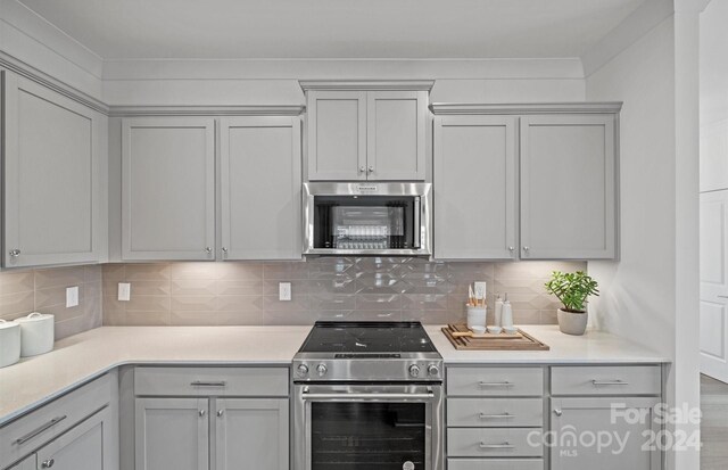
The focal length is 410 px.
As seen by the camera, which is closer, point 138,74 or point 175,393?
point 175,393

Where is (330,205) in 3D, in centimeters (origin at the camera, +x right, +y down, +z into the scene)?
(-19, -17, 235)

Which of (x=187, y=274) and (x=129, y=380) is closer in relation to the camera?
(x=129, y=380)

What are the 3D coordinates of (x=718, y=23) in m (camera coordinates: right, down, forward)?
(2.05, -1.22, 2.36)

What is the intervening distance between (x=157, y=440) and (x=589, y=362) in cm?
219

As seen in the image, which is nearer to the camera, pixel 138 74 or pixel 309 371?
pixel 309 371

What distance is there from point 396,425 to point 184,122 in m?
2.05

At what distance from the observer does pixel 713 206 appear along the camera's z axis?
4.02m

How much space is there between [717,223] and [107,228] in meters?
5.21

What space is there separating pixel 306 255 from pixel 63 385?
1.26m

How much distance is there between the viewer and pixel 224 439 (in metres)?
2.03

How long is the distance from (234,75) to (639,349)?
2.87 m

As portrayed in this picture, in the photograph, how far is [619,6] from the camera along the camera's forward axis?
2.10 metres

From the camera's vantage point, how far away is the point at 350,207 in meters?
2.35

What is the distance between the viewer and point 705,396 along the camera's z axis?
12.0 ft

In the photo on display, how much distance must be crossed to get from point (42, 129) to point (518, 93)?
2.67 metres

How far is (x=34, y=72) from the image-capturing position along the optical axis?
1.81 metres

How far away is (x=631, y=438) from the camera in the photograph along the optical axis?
2016 mm

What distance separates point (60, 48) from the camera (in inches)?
91.6

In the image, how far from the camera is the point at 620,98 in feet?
7.71

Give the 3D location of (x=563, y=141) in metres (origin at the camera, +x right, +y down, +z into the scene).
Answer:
(1.17, -0.55, 2.39)
